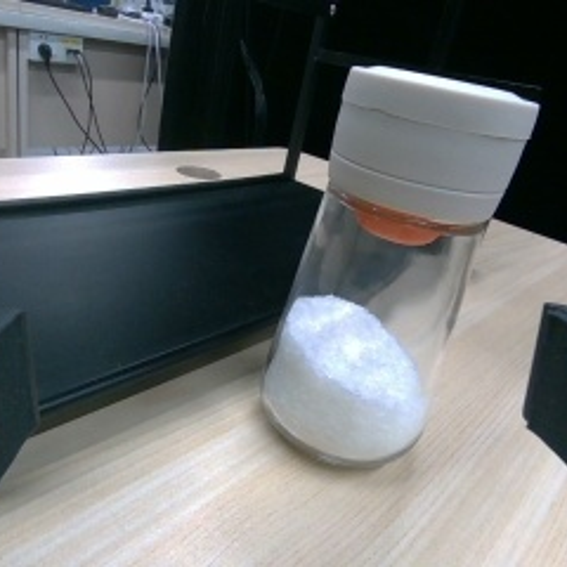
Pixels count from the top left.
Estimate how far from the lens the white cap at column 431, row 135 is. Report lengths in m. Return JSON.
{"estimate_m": 0.165}
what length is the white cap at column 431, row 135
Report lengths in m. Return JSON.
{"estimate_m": 0.061}
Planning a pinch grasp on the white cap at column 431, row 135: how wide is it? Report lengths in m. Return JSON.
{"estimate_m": 0.043}
